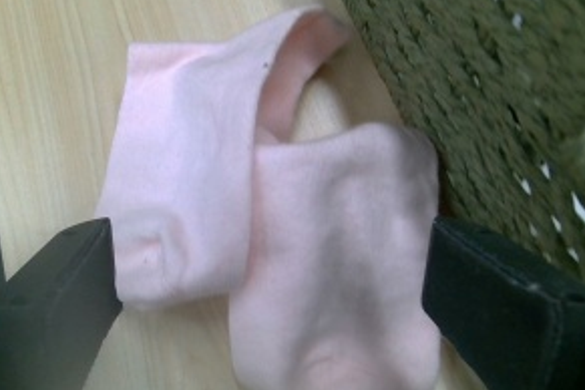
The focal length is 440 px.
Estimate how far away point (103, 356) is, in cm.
17.9
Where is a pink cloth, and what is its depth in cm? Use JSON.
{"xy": [258, 218], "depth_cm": 14.1}
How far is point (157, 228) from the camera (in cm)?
15.7
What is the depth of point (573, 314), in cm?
6.2
